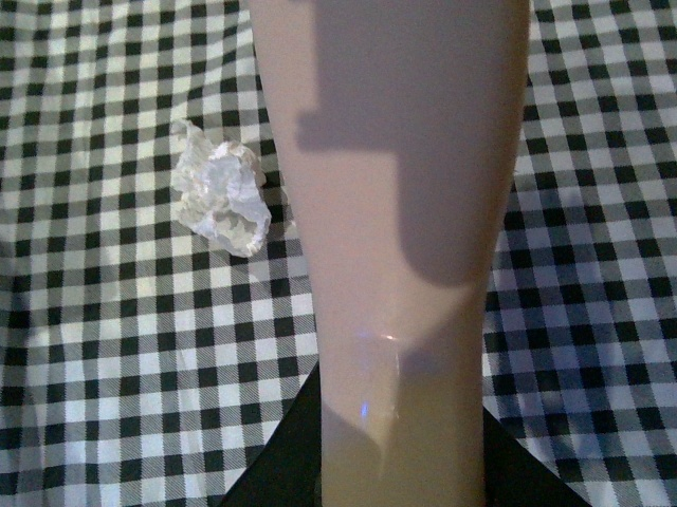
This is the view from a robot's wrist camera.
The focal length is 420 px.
Input: What's the z-distance of point column 52, row 310 from the camera?
Output: Point column 52, row 310 appears at a camera distance of 22.8 centimetres.
Input: At what distance from the camera does point column 41, row 198 appear?
Output: From the lens, point column 41, row 198 is about 24.2 centimetres away.
Input: Looking from the camera, how much further away is point column 123, row 184 than point column 673, row 329?
Output: Subtracting the depth of point column 673, row 329 from that of point column 123, row 184 gives 3.6 centimetres.
Input: does the camera sit more than 11 centimetres from point column 140, row 150
Write 1 for yes and 0 for no.
Output: 1
